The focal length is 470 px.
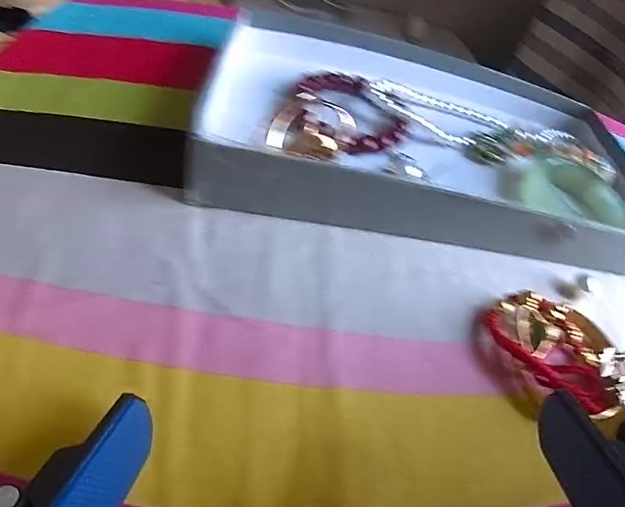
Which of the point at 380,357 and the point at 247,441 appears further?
the point at 380,357

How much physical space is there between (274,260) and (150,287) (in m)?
0.049

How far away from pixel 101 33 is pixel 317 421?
30.5 centimetres

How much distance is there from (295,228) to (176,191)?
54 mm

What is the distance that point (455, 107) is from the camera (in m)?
0.302

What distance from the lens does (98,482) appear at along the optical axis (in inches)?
3.25

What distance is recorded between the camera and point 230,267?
17.6 centimetres

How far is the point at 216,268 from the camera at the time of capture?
174 mm

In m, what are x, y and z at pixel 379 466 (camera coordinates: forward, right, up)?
(0.134, 0.020, -0.066)

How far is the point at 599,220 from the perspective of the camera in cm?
25.8

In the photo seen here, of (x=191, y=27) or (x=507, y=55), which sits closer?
(x=191, y=27)

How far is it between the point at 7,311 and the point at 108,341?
0.134ft

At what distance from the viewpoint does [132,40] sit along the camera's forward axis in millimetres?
293

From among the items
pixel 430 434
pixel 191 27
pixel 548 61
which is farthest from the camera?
pixel 548 61

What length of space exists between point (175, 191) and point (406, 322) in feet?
0.363

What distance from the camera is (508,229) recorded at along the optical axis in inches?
8.05

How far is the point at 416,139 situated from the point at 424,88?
8.0 centimetres

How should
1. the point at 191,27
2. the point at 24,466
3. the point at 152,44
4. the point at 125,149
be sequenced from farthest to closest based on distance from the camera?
1. the point at 191,27
2. the point at 152,44
3. the point at 125,149
4. the point at 24,466

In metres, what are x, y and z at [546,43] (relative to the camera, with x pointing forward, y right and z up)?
(0.738, 0.428, 0.397)

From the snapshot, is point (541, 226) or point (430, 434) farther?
point (541, 226)

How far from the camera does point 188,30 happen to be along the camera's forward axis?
0.319m

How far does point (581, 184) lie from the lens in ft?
0.870

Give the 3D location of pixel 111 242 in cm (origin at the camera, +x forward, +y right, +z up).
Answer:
(17.0, -7.7, 0.4)
